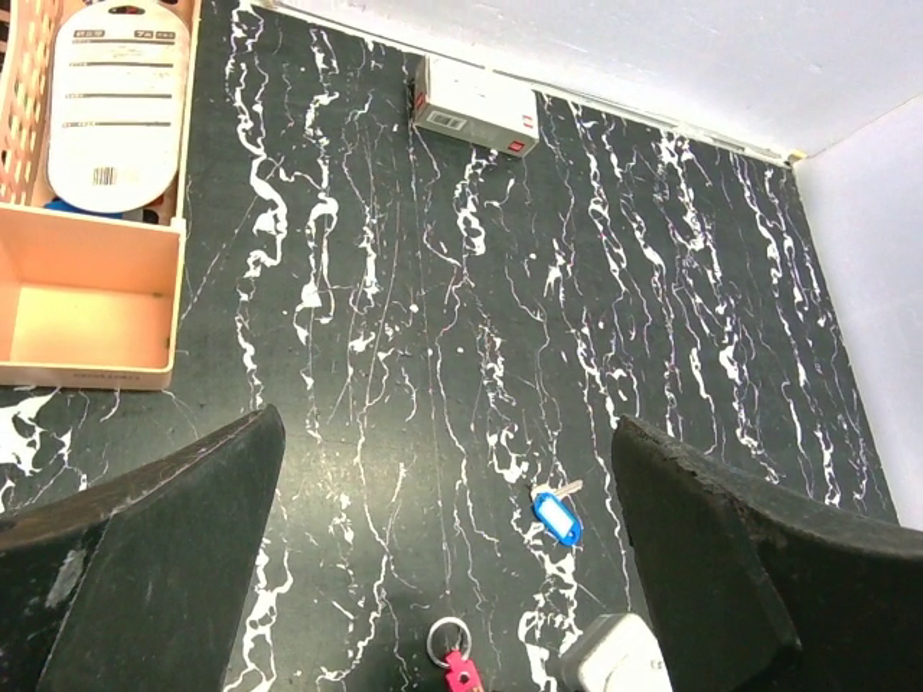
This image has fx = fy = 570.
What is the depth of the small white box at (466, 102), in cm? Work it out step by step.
True size ≈ 11.6 cm
Edge pixels: (414, 86), (537, 124)
Size in pixels = √((537 - 414)² + (124 - 86)²) = 129 px
Depth = focal length × true size / size in pixels = 570 × 11.6 / 129 = 51.3 cm
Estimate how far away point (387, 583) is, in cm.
36.7
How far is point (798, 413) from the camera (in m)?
0.624
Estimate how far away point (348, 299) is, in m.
0.415
